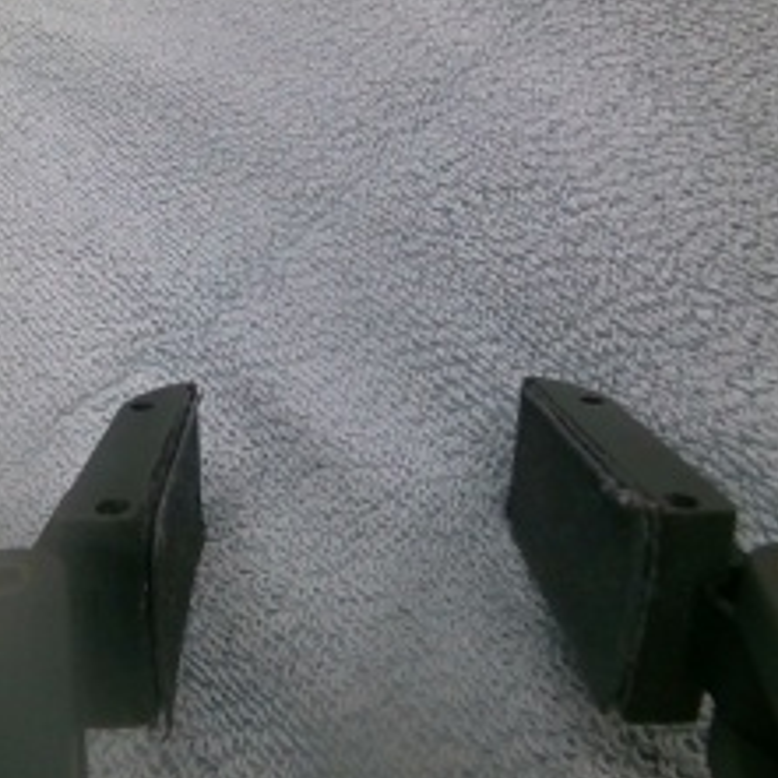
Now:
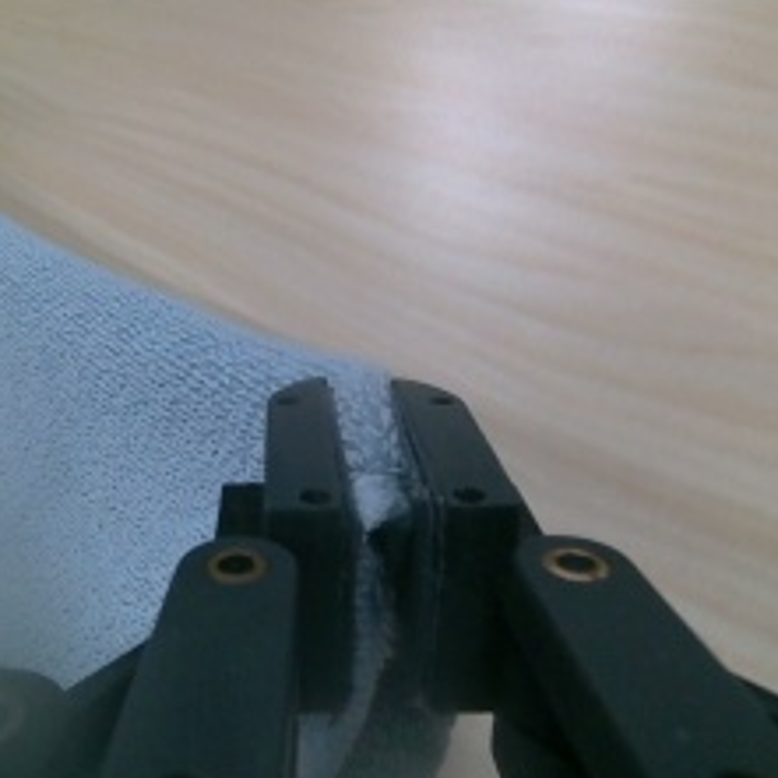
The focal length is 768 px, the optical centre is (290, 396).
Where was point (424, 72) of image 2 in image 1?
out of view
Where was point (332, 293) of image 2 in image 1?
out of view
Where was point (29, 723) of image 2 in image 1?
on the gripper
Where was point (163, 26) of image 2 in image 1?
out of view
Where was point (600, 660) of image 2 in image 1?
on the gripper
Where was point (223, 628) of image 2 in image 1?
on the gripper
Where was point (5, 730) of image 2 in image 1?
on the gripper
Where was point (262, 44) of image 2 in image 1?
out of view
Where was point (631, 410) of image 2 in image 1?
out of view
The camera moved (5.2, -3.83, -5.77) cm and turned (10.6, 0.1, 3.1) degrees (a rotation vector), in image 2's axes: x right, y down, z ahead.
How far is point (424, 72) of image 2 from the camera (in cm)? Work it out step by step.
Same point in image 1: out of view, so can't triangulate
Depth by eye ≈ 31.5 cm
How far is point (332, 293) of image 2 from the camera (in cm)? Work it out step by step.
Same point in image 1: out of view, so can't triangulate
Depth by eye ≈ 24.4 cm
